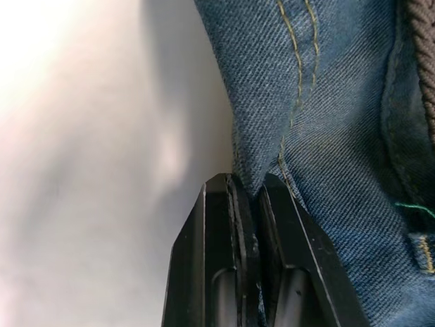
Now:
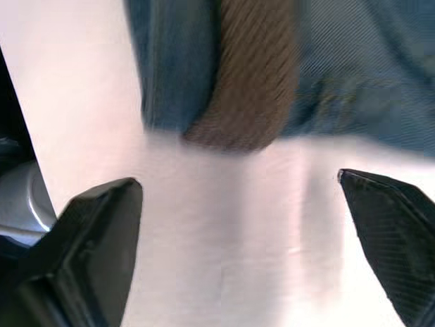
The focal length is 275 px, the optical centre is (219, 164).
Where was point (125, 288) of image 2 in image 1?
on the gripper
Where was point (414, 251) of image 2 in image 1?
on the gripper
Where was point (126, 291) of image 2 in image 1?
on the gripper
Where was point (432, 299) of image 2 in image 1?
on the gripper
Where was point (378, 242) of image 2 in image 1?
on the gripper
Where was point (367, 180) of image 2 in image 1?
on the gripper
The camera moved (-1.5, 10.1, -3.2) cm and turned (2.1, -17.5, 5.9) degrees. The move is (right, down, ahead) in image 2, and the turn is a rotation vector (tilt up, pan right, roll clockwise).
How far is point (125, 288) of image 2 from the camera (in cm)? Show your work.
Same point in image 1: it moves with the camera, so can't triangulate
Estimated depth ≈ 7.4 cm
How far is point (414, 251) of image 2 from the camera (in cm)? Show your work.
Same point in image 1: it moves with the camera, so can't triangulate
Estimated depth ≈ 6.3 cm
